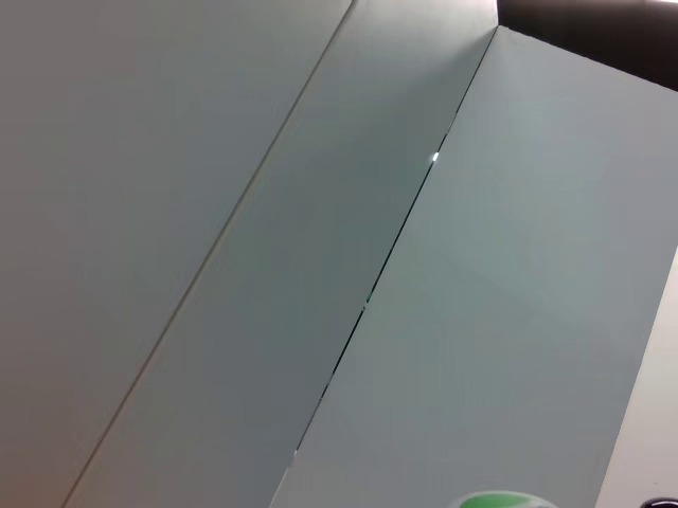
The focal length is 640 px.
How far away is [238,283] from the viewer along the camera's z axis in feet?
2.14

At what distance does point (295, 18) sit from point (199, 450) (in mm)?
447

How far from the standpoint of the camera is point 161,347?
574mm

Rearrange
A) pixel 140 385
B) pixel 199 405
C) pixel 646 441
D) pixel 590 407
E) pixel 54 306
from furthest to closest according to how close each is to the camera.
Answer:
pixel 646 441, pixel 590 407, pixel 199 405, pixel 140 385, pixel 54 306

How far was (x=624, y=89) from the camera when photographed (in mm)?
1049

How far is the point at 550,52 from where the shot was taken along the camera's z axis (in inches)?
43.29

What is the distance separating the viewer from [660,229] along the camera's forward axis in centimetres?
95.4

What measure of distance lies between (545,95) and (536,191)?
177 millimetres

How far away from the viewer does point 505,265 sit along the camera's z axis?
0.97 meters

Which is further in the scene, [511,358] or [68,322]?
[511,358]

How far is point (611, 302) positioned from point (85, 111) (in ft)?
2.50

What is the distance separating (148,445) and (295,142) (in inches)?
12.95

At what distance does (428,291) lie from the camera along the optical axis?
0.97 meters

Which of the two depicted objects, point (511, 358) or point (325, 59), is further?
point (511, 358)

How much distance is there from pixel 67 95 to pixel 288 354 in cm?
45.3

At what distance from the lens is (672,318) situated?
2.31 meters

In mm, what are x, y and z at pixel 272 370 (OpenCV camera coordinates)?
(-70, 138, 772)

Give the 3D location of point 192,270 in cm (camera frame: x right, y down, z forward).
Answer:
(-12.5, 1.3, 58.0)

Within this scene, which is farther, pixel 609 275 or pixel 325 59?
pixel 609 275

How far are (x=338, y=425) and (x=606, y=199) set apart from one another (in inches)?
20.67

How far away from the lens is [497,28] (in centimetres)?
113.7

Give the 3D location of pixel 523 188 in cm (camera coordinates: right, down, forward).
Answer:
(30.0, -10.5, 101.0)

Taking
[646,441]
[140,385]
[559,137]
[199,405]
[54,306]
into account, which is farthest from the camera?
[646,441]
